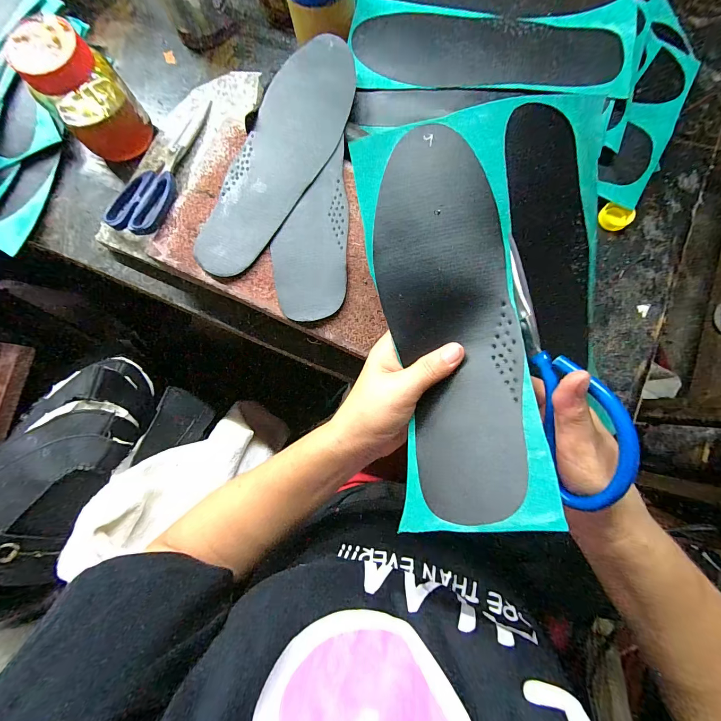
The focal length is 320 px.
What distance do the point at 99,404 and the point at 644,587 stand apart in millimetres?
573

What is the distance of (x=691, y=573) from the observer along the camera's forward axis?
202 mm

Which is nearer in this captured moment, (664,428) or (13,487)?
(13,487)

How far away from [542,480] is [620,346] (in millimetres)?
238

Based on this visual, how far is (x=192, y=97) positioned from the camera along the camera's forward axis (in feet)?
1.282

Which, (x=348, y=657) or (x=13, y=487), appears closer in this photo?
(x=348, y=657)

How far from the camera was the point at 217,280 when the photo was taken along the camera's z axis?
1.048ft

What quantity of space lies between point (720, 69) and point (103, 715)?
76.8 cm

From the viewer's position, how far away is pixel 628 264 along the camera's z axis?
0.337 m

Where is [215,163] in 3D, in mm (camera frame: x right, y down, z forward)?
(-157, -212, 343)

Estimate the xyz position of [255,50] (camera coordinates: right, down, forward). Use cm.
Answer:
(-13.8, -40.8, 41.8)

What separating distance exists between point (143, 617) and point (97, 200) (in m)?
0.455

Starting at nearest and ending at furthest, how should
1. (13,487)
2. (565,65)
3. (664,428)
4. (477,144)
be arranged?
(477,144) < (565,65) < (13,487) < (664,428)

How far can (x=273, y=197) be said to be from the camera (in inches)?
12.82

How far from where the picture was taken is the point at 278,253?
0.319m

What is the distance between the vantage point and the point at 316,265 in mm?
314

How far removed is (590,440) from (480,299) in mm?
115

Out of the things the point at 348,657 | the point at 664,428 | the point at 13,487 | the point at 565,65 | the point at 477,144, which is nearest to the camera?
the point at 348,657

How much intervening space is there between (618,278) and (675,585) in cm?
27.6

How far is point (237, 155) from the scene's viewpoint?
0.338m

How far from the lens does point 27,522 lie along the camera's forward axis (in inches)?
14.58

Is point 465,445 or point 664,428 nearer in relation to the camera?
point 465,445

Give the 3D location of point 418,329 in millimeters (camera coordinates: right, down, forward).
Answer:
(44, -23, 243)
